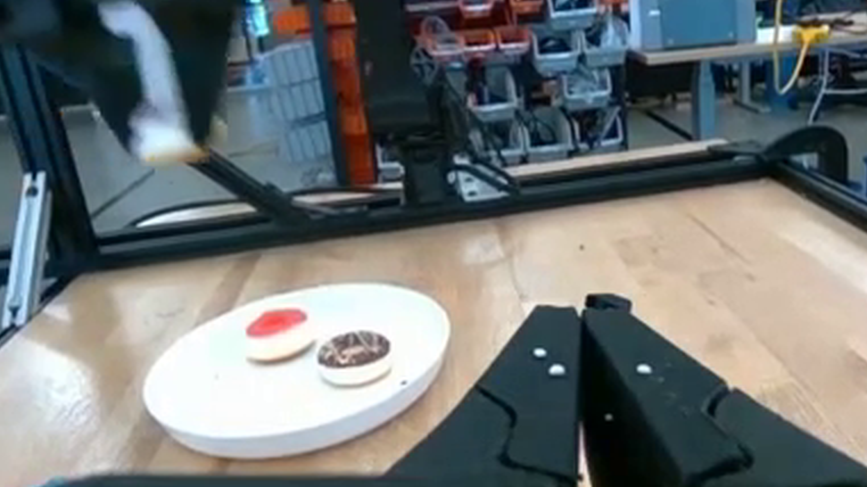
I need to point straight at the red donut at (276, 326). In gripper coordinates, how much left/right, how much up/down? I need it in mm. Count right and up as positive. -169, -209
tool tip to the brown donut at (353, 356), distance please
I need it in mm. 386
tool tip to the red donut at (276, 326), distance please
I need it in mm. 441
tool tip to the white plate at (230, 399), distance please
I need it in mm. 412
